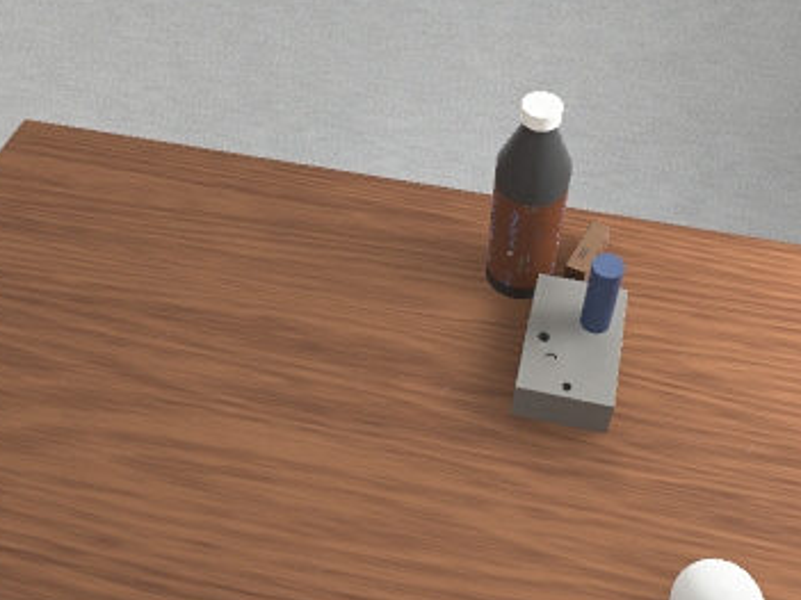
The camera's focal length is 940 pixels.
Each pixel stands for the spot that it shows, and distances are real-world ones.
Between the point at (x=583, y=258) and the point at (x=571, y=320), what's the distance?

about 0.080 m

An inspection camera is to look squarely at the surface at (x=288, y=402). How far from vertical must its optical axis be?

about 0°

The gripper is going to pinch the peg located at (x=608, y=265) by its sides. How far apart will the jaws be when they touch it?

about 0.024 m

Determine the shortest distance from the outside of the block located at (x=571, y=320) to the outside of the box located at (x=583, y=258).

about 0.021 m

